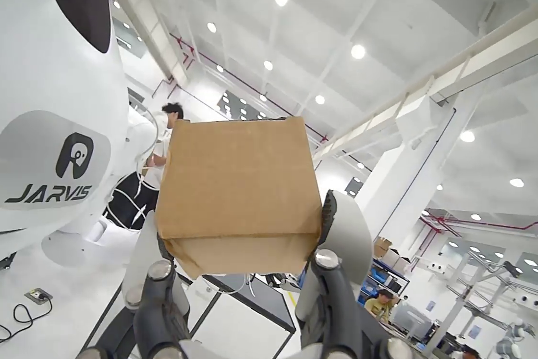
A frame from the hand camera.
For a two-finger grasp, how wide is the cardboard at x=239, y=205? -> 73 mm
